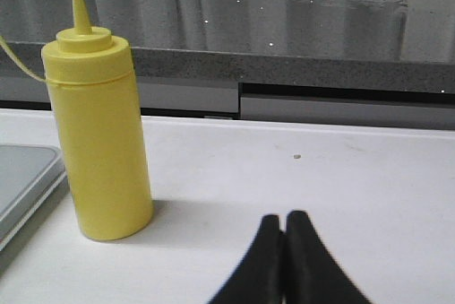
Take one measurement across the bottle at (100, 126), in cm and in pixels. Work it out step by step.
True size ≈ 17.6 cm
Edge pixels: (59, 32), (144, 227)
Size in the image = √((144 - 59)² + (227 - 32)²) = 213 px
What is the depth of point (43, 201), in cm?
41.8
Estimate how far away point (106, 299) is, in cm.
32.1
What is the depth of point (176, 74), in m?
0.58
